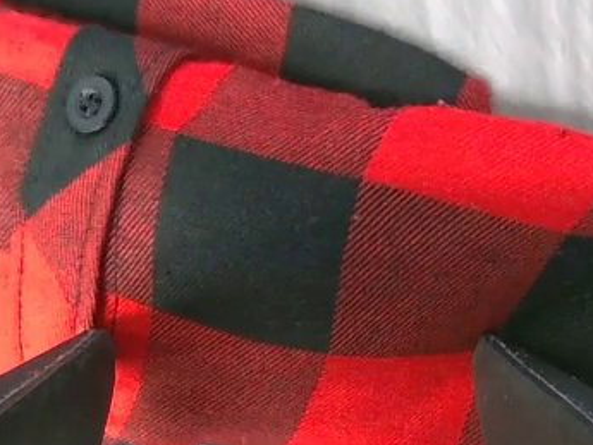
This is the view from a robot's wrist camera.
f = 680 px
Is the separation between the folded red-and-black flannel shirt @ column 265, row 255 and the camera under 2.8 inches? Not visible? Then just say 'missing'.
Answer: No
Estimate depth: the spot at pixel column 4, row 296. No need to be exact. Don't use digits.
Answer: Six inches
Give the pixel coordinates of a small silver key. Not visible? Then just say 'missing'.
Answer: missing
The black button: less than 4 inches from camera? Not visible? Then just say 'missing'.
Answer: No
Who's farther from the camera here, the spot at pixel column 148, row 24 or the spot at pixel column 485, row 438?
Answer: The spot at pixel column 148, row 24
